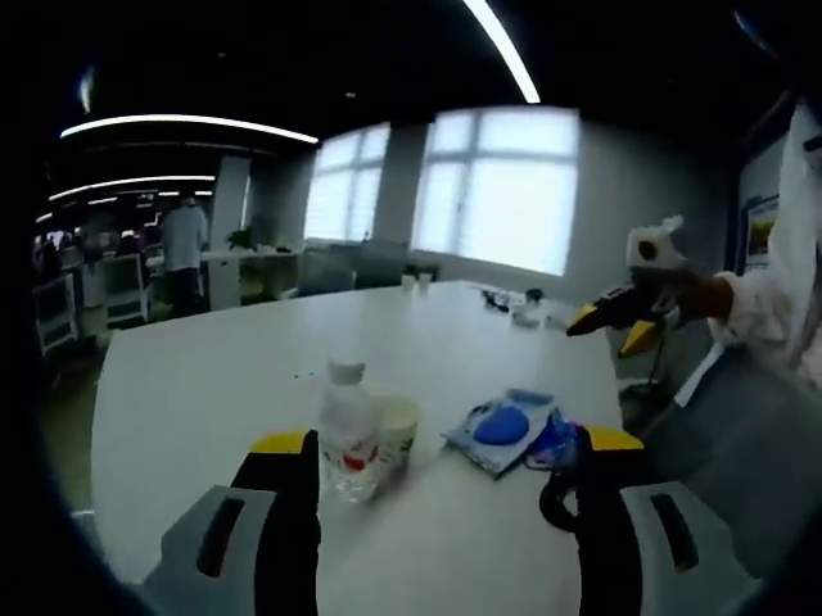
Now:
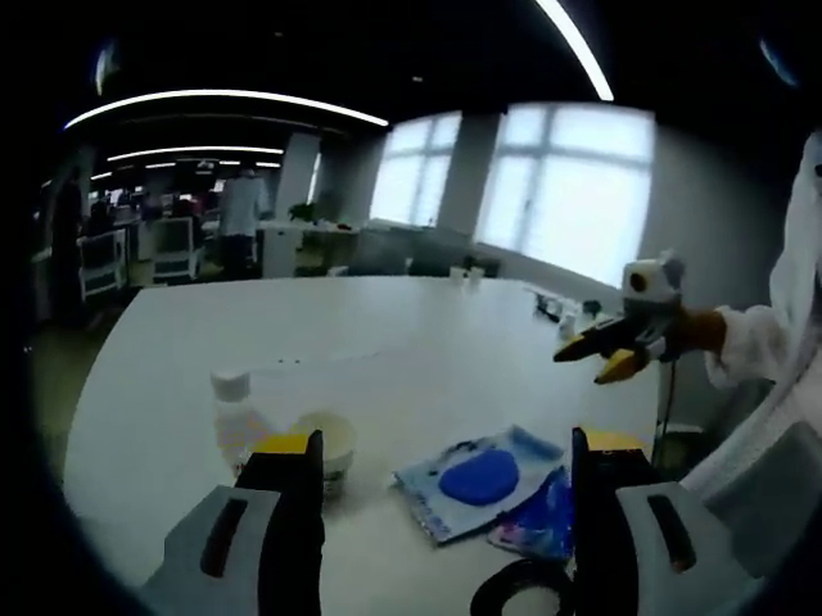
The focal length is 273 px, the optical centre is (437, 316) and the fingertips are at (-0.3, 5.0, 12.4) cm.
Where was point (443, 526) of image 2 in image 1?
[494, 463]
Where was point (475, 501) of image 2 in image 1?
[506, 442]
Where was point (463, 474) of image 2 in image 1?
[488, 427]
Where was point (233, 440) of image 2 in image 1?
[344, 422]
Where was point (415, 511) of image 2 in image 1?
[471, 456]
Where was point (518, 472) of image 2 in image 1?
[526, 418]
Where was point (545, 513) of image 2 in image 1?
[558, 437]
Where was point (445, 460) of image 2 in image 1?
[469, 421]
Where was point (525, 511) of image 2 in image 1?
[543, 440]
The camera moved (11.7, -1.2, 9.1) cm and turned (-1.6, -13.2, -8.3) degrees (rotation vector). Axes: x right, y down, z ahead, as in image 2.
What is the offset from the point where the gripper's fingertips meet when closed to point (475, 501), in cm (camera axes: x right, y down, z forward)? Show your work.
Same point in image 1: (506, 442)
Lens distortion: large, but it has little effect on this depth
Without the rotation = (506, 442) rotated by (1.6, 13.2, 8.3) degrees = (556, 457)
Shift in x = 556 - 475 = 81 px
Pixels from centre = 556 - 437 = 119 px
Depth = (focal length * move right - pixels from centre * move ahead) / shift = (273 * 11.7 - 119 * 9.1) / 81 = (3194.1 - 1082.9) / 81 = 2111.2 / 81 = 26.1 cm
Right of the camera ≈ 4.4 cm
Down from the camera ≈ 21.4 cm
Offset = (right, down, depth) - fingertips = (4.4, 21.4, 26.1) - (-0.3, 5.0, 12.4) = (4.7, 16.4, 13.7) cm
Between the fingers? no
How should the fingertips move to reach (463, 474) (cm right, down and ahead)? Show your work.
Same point in image 1: (488, 427)
Lens distortion: large, but it has little effect on this depth
Without the rotation = (488, 427) rotated by (1.6, 13.2, 8.3) degrees = (538, 436)
Shift in x = 538 - 463 = 75 px
Pixels from centre = 538 - 437 = 101 px
Depth = (focal length * move right - pixels from centre * move ahead) / shift = (273 * 11.7 - 101 * 9.1) / 75 = (3194.1 - 919.1) / 75 = 2275 / 75 = 30.3 cm
Right of the camera ≈ 3.2 cm
Down from the camera ≈ 19.9 cm
Offset = (right, down, depth) - fingertips = (3.2, 19.9, 30.3) - (-0.3, 5.0, 12.4) = (3.5, 14.9, 17.9) cm
Between the fingers? no
